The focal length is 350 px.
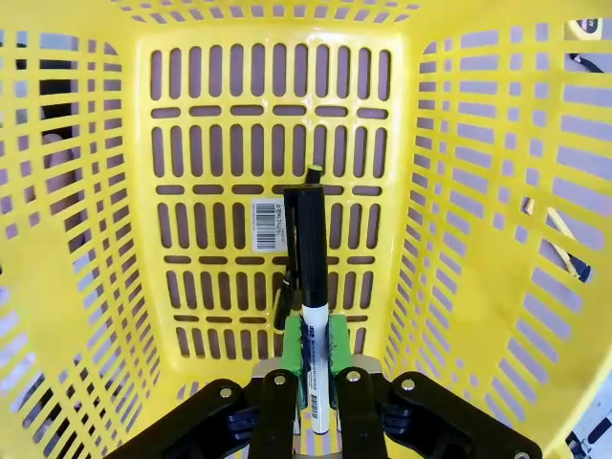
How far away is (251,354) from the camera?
11.16 inches

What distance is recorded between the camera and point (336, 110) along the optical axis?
0.714 feet

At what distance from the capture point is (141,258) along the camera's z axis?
237 millimetres

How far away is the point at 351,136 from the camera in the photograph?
8.76 inches

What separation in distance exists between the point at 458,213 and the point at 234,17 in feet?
0.567

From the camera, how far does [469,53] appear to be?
0.477ft

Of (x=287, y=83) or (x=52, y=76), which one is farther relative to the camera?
(x=287, y=83)

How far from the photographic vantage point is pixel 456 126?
6.59 inches

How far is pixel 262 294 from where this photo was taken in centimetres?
26.3

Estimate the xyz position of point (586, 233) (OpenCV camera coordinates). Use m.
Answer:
(0.097, 0.000, 0.090)

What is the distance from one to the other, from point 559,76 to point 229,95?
0.610 ft

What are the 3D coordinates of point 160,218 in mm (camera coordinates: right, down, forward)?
(-104, -10, 236)

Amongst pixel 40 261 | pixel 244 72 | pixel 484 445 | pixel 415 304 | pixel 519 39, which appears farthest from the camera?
pixel 415 304

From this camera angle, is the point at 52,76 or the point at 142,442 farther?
the point at 52,76

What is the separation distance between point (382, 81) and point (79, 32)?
0.615ft

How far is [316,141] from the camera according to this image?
0.224m

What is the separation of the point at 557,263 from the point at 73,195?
0.743 feet
